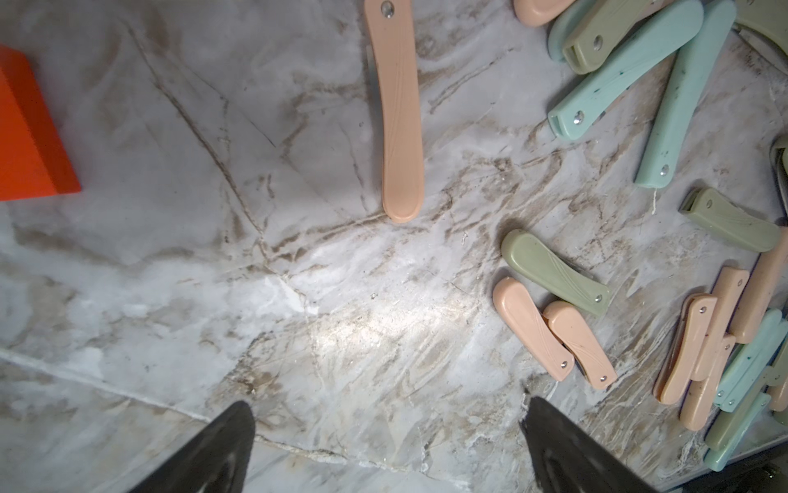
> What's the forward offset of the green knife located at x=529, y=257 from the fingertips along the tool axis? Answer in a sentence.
Measured along the approach axis, the fingertips are short of the green knife located at x=529, y=257 by 9.0 cm.
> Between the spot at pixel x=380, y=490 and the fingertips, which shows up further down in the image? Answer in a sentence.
The spot at pixel x=380, y=490 is further down in the image.
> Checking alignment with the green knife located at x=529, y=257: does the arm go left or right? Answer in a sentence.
To bring the tool in line with the green knife located at x=529, y=257, nudge it right.
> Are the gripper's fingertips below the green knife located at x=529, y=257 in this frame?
Yes.
